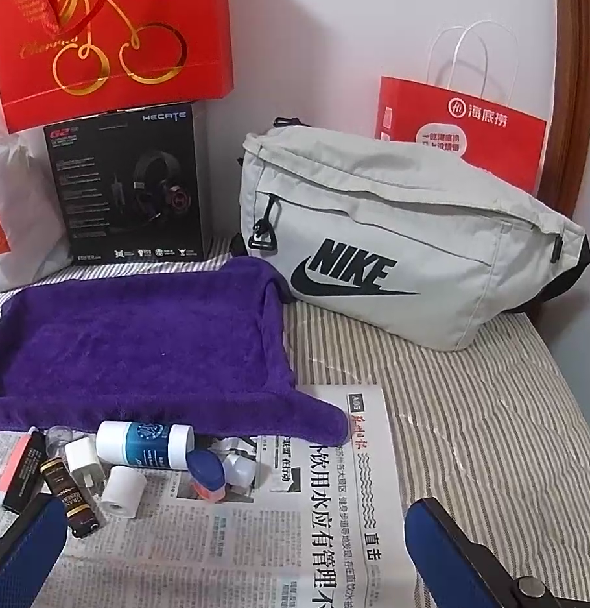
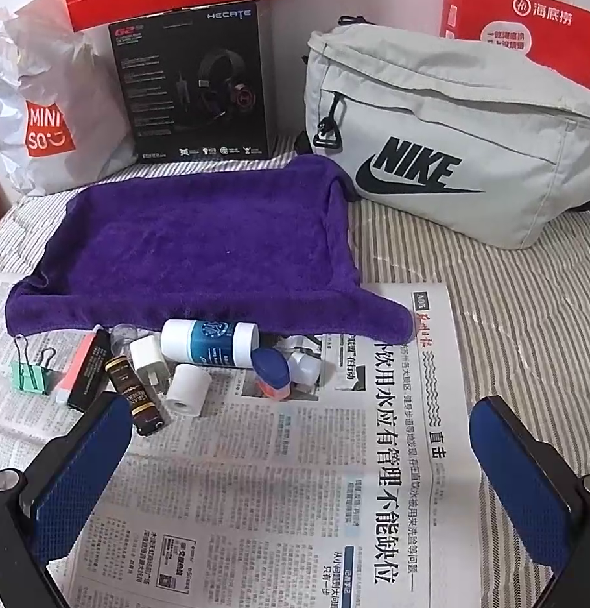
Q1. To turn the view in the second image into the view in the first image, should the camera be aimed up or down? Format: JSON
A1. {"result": "up"}

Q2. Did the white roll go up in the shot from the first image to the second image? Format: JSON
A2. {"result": "yes"}

